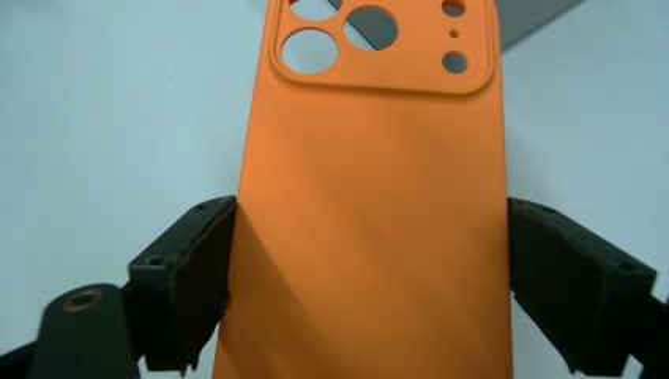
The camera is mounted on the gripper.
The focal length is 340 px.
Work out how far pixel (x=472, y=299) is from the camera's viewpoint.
~3.0in
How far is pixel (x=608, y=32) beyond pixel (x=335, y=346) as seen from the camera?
~4.8in
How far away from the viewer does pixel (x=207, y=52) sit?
~7.8in
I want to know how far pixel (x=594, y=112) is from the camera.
~7.0in
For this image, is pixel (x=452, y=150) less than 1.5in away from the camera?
no
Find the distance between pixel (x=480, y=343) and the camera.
~3.0in
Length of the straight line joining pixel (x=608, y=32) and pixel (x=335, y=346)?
~9.3in
